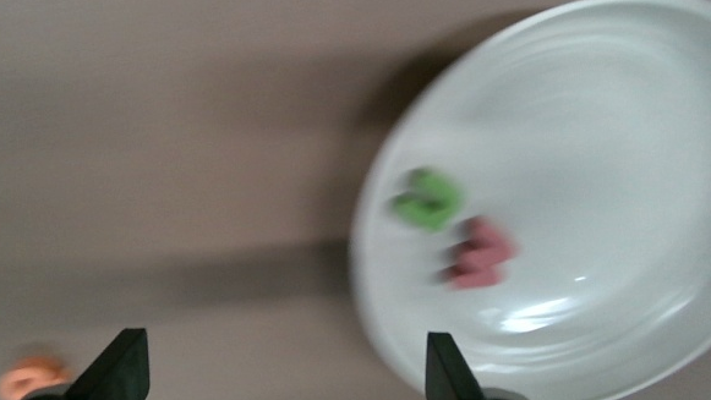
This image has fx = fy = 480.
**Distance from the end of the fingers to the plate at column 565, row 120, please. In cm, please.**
The fingertips are 14.6 centimeters from the plate at column 565, row 120.

